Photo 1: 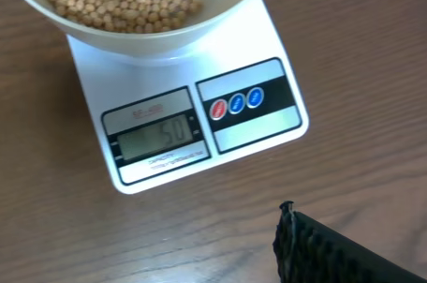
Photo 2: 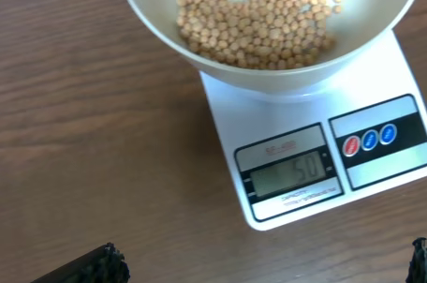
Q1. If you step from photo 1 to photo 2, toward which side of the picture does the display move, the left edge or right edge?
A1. Right edge

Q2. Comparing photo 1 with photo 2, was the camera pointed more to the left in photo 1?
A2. No

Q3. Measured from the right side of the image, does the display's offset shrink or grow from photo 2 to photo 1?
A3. Grow

